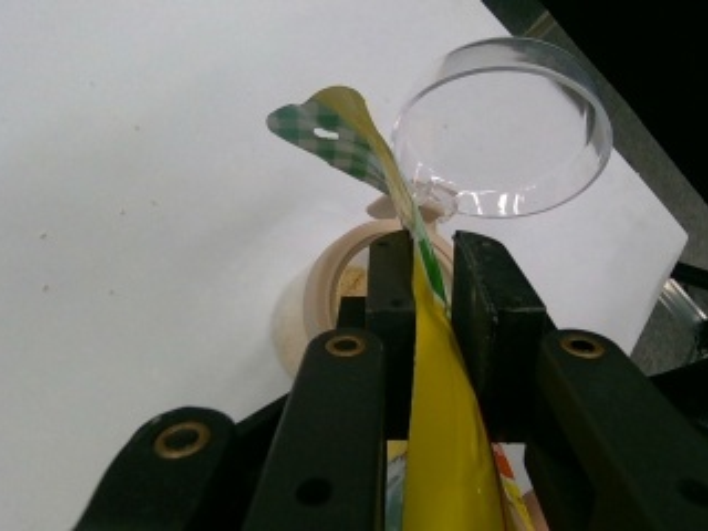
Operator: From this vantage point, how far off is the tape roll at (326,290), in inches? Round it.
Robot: 8in
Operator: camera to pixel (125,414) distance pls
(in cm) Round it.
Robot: 25cm
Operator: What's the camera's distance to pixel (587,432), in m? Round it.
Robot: 0.06m
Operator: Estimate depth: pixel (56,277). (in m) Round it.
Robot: 0.25m
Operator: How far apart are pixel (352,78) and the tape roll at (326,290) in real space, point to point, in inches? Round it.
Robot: 8in
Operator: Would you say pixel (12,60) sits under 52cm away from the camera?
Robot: yep
